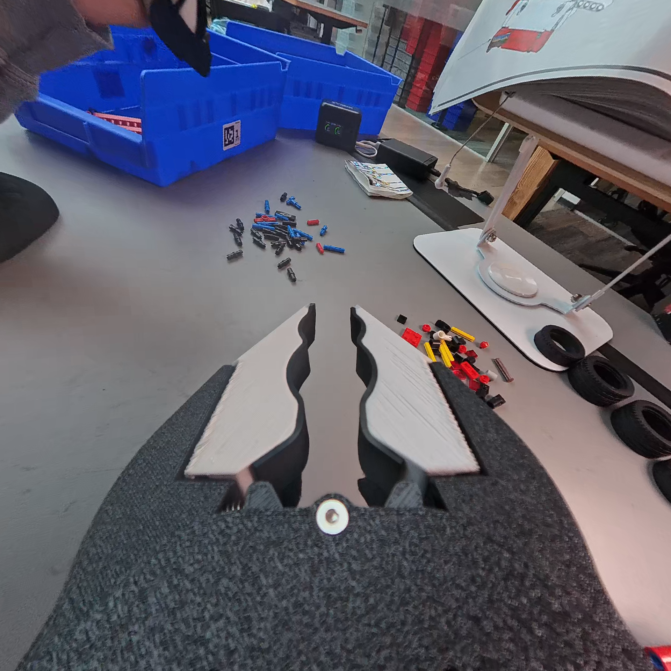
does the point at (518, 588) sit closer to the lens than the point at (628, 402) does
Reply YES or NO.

YES

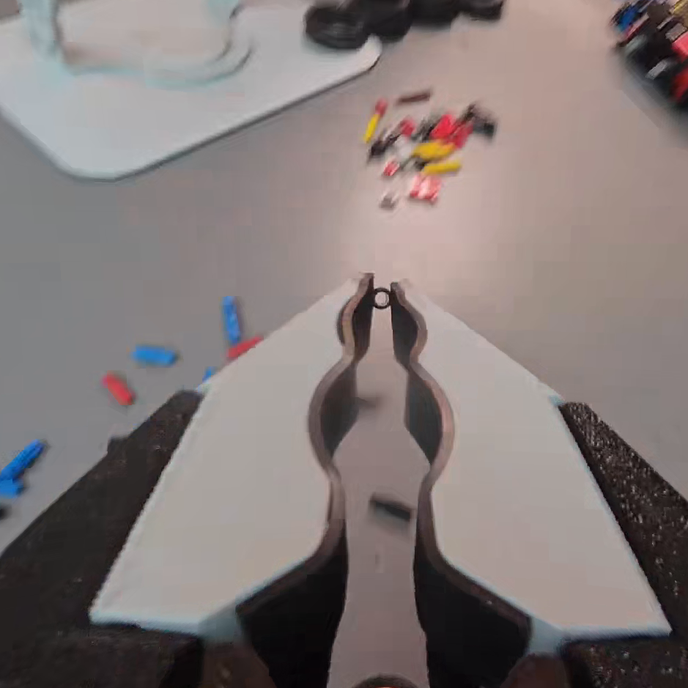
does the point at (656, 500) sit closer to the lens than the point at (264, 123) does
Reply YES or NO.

YES

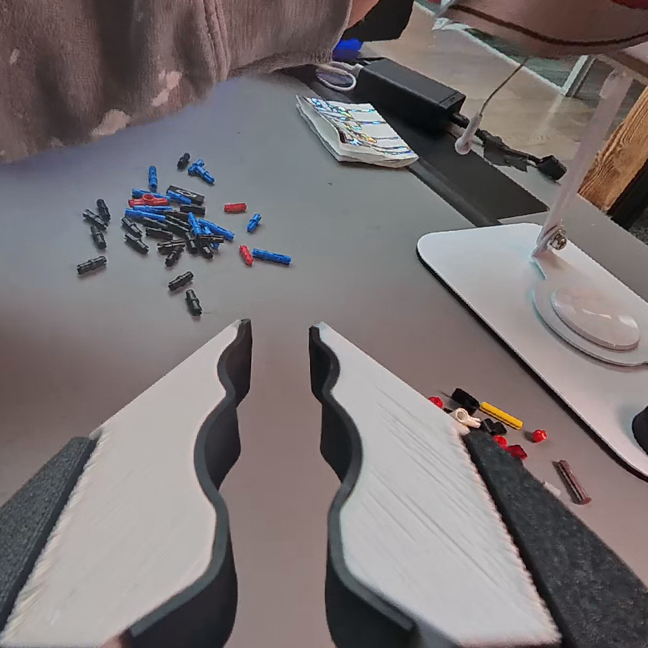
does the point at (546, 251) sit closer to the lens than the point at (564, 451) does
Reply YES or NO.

NO

